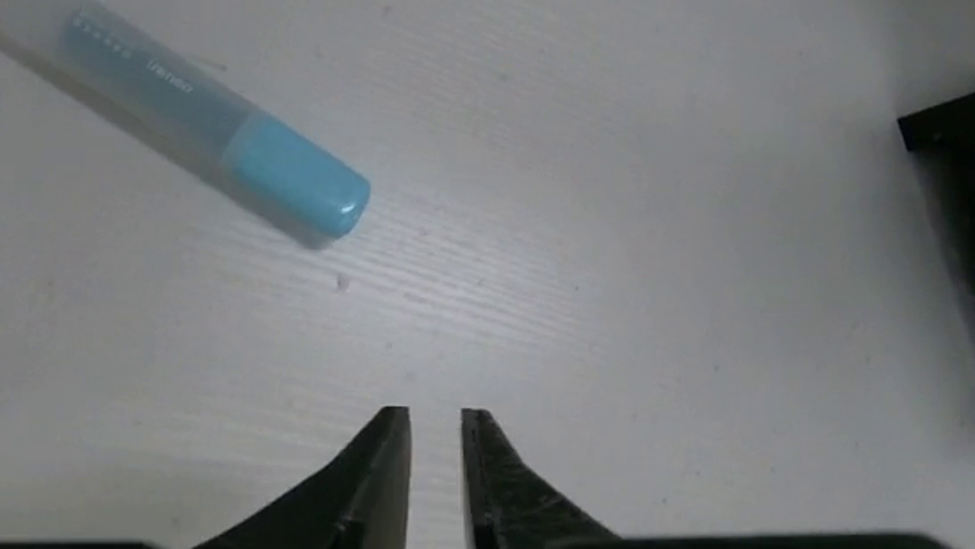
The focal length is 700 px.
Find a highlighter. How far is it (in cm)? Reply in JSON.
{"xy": [38, 9], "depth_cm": 20.7}
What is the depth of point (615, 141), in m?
0.294
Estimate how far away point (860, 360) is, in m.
0.351
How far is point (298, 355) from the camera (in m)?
0.235
